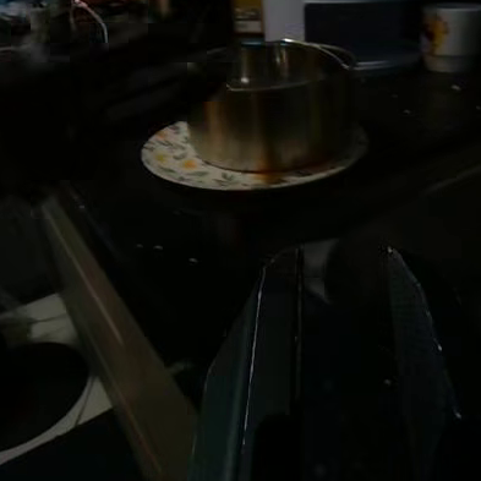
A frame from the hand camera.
> Would a robot that picked up the cup and carried it to the steel pot at (x=278, y=116) need to move it farther from the camera or closer to the camera?
closer
> What camera-frame translation would place the patterned plate at (x=170, y=156) exactly where the steel pot at (x=278, y=116) is (left/right, up/down, forward/back)?
right by 0.10 meters / up by 0.02 meters / back by 0.06 meters
> The camera is staying still. Which way should the cup move so it's centred from side to side in the photo?
left
> Which direction in the image, down or up, should the steel pot at (x=278, y=116) be moved toward the cup?
up
> Looking at the gripper camera image, is the cup narrower than 0.043 meters? Answer yes or no.
no
